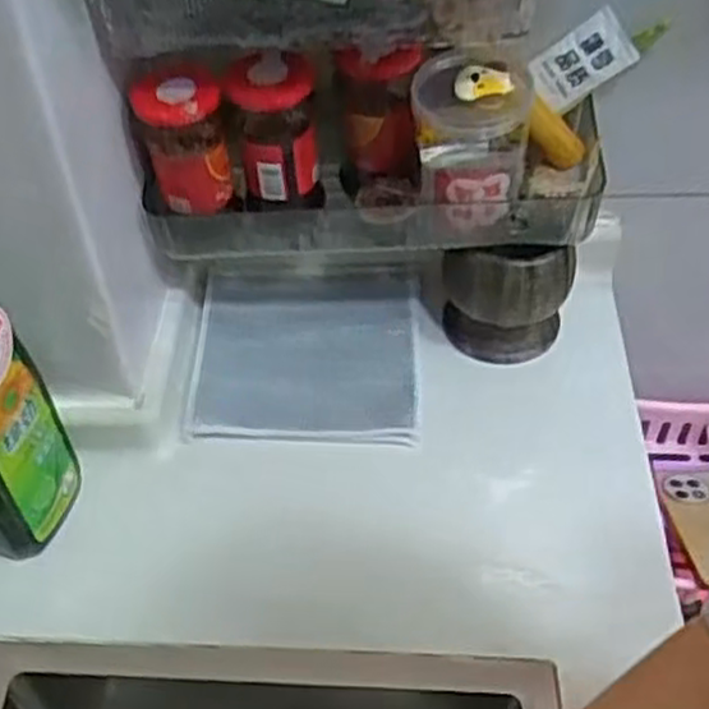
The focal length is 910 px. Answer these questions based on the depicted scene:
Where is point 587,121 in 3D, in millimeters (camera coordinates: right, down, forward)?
(185, -186, 751)

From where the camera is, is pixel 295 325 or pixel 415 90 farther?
pixel 295 325

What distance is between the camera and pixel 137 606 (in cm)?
73.3

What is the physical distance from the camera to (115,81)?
0.629 meters

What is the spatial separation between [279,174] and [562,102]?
0.752 feet

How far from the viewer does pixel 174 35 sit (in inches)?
23.31

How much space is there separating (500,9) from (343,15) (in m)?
0.101

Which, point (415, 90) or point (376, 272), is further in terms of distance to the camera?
point (376, 272)

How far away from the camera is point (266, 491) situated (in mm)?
745

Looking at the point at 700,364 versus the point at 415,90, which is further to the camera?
the point at 700,364

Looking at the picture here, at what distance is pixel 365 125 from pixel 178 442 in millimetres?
296

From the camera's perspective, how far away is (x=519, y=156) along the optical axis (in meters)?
0.697

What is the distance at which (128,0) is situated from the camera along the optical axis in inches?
22.13

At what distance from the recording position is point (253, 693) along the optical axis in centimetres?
62.0

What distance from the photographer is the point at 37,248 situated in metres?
0.602

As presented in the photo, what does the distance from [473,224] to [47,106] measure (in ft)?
1.084

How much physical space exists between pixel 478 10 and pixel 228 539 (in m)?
0.443

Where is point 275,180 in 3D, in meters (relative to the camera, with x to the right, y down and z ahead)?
(-0.062, -0.135, 0.707)

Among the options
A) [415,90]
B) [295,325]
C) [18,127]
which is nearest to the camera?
[18,127]

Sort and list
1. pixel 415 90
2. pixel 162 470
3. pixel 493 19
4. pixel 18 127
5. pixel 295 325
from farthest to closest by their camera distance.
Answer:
pixel 295 325, pixel 162 470, pixel 415 90, pixel 493 19, pixel 18 127

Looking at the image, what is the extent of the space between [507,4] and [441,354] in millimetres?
304

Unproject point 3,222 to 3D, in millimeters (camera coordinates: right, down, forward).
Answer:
(-232, -87, 584)

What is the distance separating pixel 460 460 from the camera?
755mm
